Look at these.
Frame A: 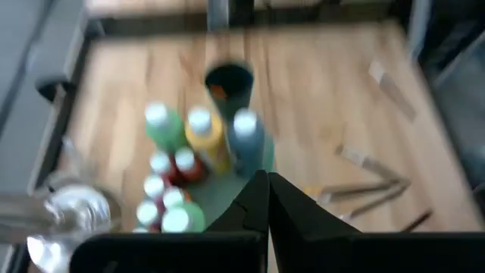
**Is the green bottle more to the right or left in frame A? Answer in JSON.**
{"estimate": "left"}

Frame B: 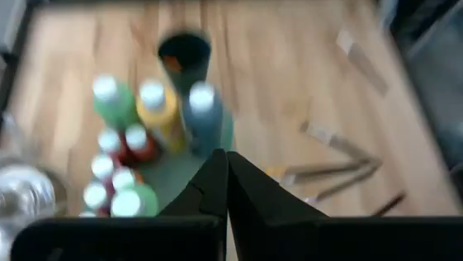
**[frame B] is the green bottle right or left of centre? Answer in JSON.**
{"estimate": "left"}

